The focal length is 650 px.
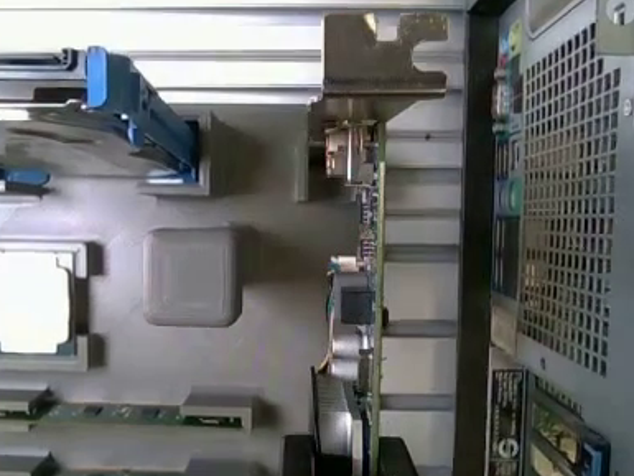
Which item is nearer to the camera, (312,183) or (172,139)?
(172,139)

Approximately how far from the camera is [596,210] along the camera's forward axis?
20.9 cm

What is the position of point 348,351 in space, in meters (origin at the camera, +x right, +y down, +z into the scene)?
(0.007, 0.027, 0.155)

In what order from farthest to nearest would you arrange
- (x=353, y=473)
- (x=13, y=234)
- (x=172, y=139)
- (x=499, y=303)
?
(x=13, y=234) > (x=499, y=303) > (x=172, y=139) > (x=353, y=473)

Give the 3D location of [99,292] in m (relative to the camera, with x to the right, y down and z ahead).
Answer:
(-0.113, 0.028, 0.332)

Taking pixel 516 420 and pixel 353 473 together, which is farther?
pixel 516 420

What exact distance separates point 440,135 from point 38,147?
0.195 metres

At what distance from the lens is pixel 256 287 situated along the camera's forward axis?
33.3 cm

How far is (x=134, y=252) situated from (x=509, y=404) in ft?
0.674

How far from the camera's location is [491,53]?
1.040 feet

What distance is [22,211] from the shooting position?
1.085 ft

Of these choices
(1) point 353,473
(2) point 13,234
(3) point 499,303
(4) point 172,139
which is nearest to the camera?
(1) point 353,473

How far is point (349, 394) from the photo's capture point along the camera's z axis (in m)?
0.151

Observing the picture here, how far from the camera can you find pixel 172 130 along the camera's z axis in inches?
9.94

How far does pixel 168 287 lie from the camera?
19.0cm

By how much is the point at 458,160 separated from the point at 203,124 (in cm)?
13.2

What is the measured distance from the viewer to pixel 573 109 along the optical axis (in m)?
0.229

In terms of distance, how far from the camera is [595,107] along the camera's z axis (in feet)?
0.690

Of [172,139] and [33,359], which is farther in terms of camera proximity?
[33,359]

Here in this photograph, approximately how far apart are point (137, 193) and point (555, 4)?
0.688 ft

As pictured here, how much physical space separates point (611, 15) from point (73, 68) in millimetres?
148

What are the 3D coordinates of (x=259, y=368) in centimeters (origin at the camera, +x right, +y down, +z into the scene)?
(-3.0, 6.8, 33.3)

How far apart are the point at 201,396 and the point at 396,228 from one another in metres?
0.133
